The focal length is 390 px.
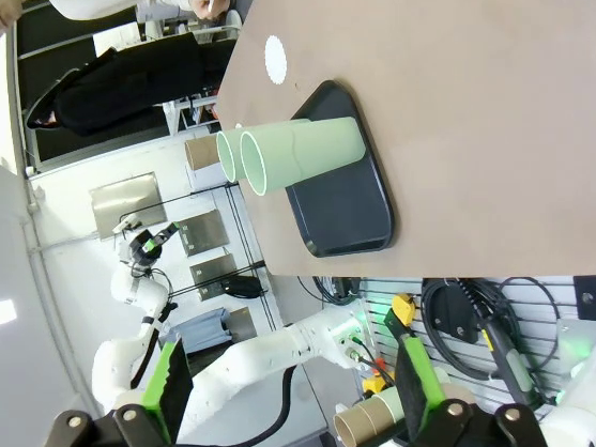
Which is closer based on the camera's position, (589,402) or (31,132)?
(589,402)

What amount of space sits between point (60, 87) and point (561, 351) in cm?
261.7

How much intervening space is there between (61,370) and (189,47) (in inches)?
121.23

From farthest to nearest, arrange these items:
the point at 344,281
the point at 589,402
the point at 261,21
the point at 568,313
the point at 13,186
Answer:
1. the point at 13,186
2. the point at 344,281
3. the point at 261,21
4. the point at 568,313
5. the point at 589,402

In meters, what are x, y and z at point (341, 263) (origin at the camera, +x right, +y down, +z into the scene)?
(0.082, 0.074, 0.719)

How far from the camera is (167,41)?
2.209m

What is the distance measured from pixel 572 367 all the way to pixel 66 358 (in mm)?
3983

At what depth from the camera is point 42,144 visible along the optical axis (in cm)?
367.9

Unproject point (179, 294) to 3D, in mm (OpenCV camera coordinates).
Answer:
(-1247, 743, 3920)

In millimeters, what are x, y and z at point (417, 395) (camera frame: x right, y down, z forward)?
(38, 53, 109)

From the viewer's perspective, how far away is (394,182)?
504 millimetres

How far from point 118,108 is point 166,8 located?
1.103 metres

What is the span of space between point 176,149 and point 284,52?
3822mm

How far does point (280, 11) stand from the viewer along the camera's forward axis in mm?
625

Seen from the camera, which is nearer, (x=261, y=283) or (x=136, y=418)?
(x=136, y=418)

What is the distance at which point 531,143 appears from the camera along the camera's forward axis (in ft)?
0.977

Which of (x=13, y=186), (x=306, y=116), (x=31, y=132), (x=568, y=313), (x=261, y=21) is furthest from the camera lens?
(x=31, y=132)

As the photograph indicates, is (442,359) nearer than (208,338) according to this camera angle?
Yes

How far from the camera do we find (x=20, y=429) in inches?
73.56

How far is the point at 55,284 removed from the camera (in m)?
3.488

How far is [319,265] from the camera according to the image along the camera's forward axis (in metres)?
0.814

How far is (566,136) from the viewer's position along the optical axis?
26.2cm

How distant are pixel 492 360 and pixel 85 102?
239.0 centimetres
